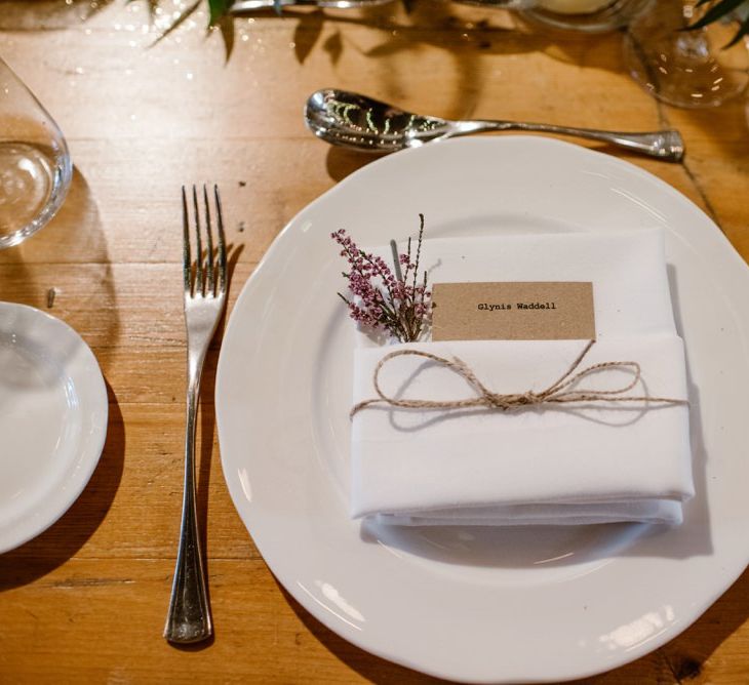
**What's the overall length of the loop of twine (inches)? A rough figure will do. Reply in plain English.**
Approximately 6 inches.

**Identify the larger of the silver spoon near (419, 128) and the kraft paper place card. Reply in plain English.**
I'd go with the silver spoon.

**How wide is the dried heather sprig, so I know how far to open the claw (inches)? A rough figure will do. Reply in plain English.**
2 inches or so.

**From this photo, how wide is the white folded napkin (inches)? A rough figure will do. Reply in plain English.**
It's about 6 inches across.

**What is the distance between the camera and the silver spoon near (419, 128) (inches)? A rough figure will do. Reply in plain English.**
The depth is 21 inches.

